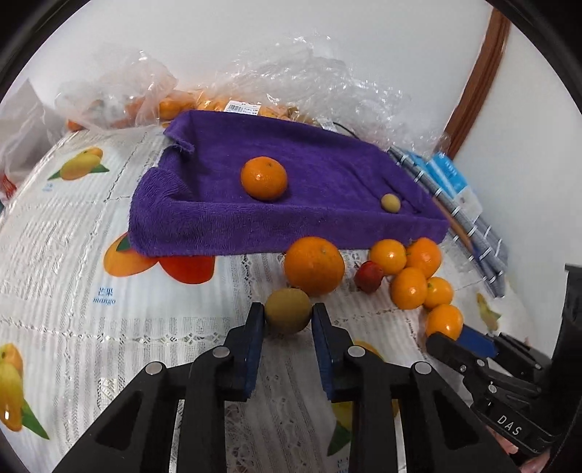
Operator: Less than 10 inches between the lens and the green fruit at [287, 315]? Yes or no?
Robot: Yes
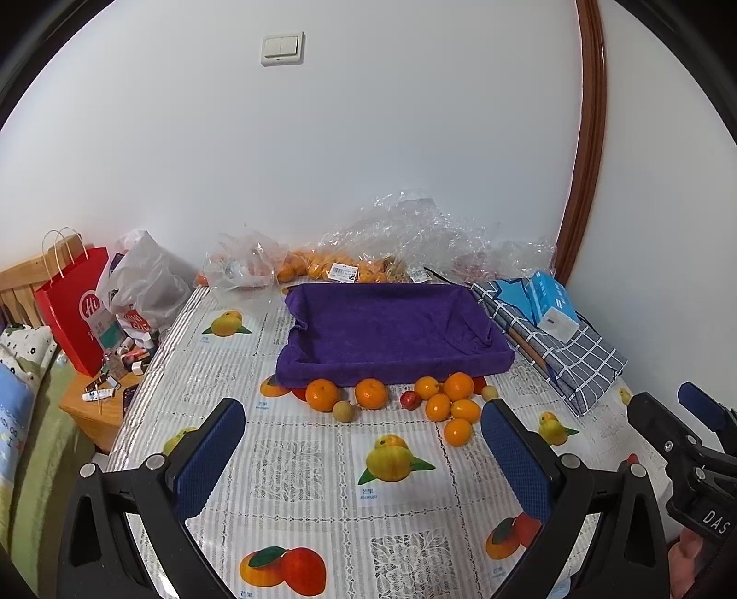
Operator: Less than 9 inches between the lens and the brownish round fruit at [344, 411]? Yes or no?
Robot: No
